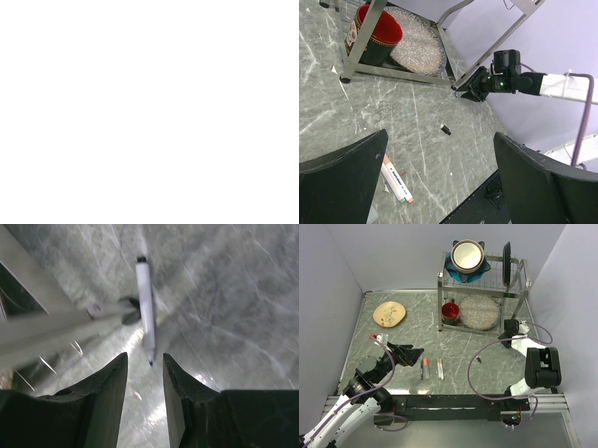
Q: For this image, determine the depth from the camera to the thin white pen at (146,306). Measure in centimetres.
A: Approx. 15.3 cm.
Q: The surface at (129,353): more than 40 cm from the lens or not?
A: No.
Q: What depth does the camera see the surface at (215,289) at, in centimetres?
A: Approx. 14.1 cm.
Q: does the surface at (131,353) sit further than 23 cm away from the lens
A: No.
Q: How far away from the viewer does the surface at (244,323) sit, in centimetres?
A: Approx. 14.1 cm.
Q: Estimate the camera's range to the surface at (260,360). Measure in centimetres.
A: Approx. 14.5 cm.
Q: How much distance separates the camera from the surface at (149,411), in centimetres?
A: Approx. 18.4 cm.
